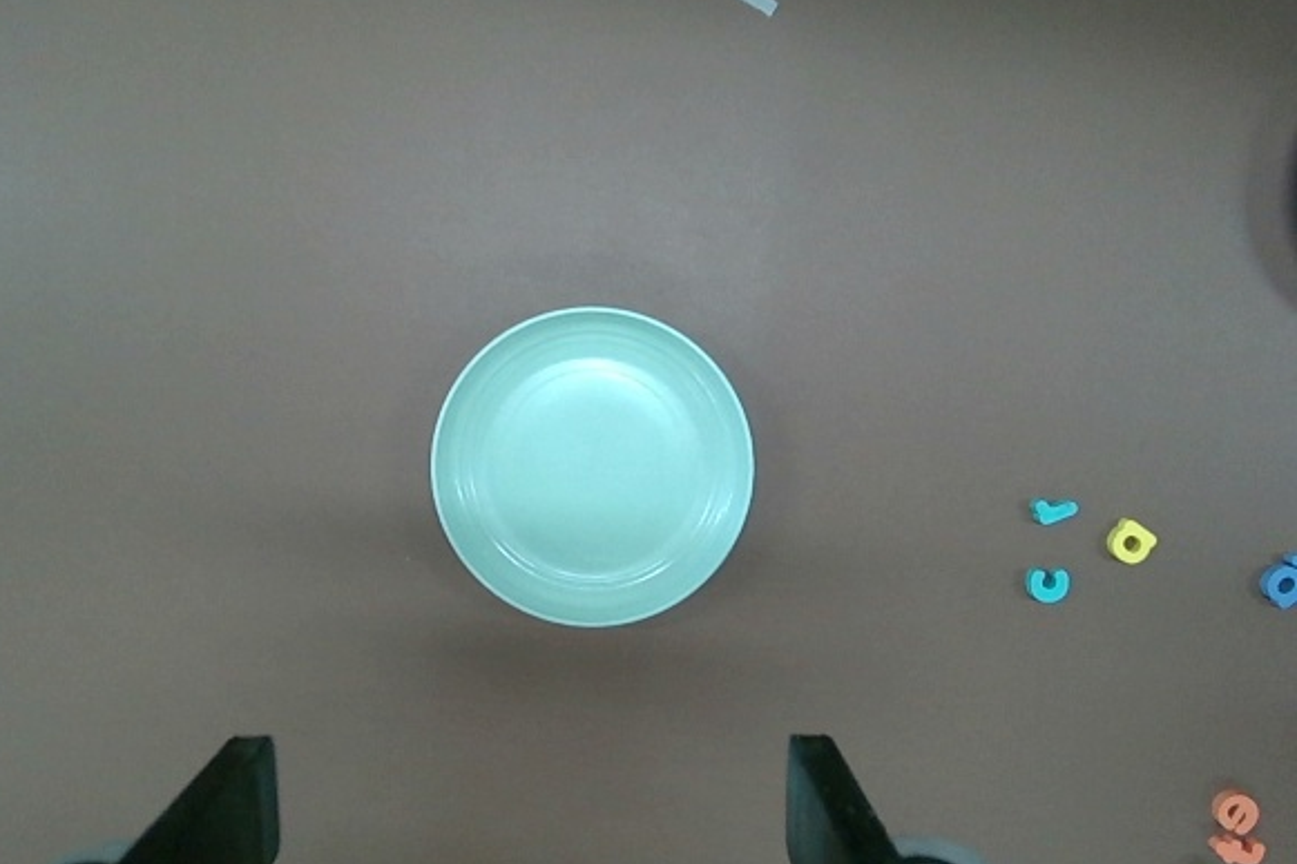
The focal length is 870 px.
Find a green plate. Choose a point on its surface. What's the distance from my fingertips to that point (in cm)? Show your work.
Where the fingertips would meet: pixel (535, 754), depth ~ 16.4 cm
Green plate: pixel (590, 467), depth ~ 55.0 cm
Ahead = object depth - fingertip depth = 55.0 - 16.4 = 38.6 cm
Right of the fingertips ~ 1.1 cm
Down from the fingertips ~ -3.7 cm
Total distance = sqrt(ahead**2 + right**2 + down**2) = sqrt(38.6**2 + 1.1**2 + (-3.7)**2) = 38.8 cm
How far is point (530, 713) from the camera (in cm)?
57.0
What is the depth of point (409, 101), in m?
0.541
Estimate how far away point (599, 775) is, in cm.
57.2
